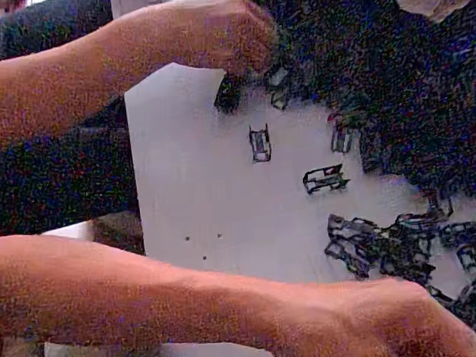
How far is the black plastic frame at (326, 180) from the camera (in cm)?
38.5
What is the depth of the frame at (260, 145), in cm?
41.3
